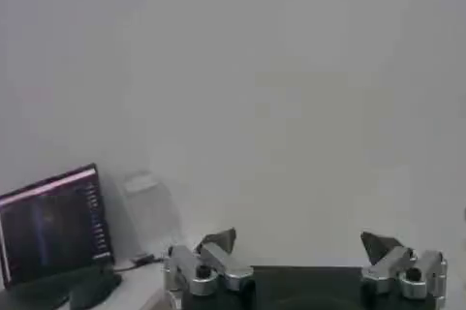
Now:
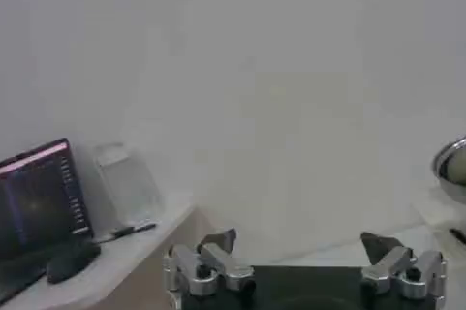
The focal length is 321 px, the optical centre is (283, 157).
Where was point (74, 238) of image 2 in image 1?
[95, 264]
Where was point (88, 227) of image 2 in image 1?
[109, 253]
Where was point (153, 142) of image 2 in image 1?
[178, 171]
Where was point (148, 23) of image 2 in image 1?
[181, 58]
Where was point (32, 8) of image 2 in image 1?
[74, 41]
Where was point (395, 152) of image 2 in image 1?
[420, 191]
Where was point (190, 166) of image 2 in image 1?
[213, 196]
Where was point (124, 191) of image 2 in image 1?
[146, 218]
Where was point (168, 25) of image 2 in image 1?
[199, 60]
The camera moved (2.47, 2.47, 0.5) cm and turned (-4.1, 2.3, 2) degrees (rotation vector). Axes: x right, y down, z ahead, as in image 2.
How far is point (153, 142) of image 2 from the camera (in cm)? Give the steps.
Same point in image 1: (178, 171)
Lens distortion: small
Without the rotation = (178, 171) rotated by (4.1, -2.3, -2) degrees = (164, 152)
Shift in x = 164 - 153 = 11 px
Pixels from centre = 164 - 283 = -119 px
Depth = (focal length * move right - pixels from centre * move ahead) / shift = (321 * 2.47 - (-119) * 0.5) / 11 = (792.87 - (-59.5)) / 11 = 852.37 / 11 = 77.5 cm
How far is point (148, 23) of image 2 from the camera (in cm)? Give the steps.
Same point in image 1: (181, 58)
Lens distortion: small
Without the rotation = (181, 58) rotated by (4.1, -2.3, -2) degrees = (160, 35)
Shift in x = 160 - 148 = 12 px
Pixels from centre = 160 - 283 = -123 px
Depth = (focal length * move right - pixels from centre * move ahead) / shift = (321 * 2.47 - (-123) * 0.5) / 12 = (792.87 - (-61.5)) / 12 = 854.37 / 12 = 71.2 cm
